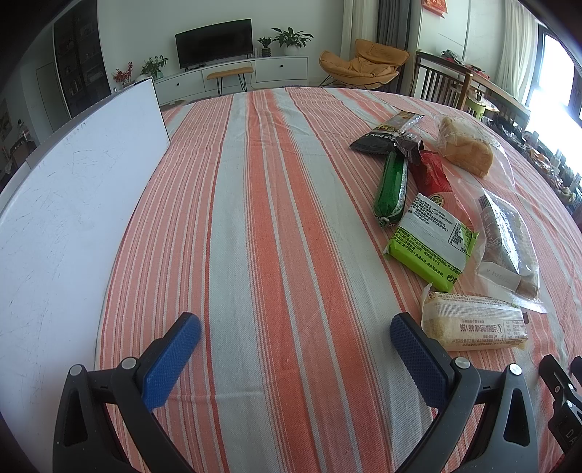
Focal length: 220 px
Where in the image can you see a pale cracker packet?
472,323

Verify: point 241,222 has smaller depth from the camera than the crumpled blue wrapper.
I can't tell, because I don't see any crumpled blue wrapper.

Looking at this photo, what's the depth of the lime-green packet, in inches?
4.8 inches.

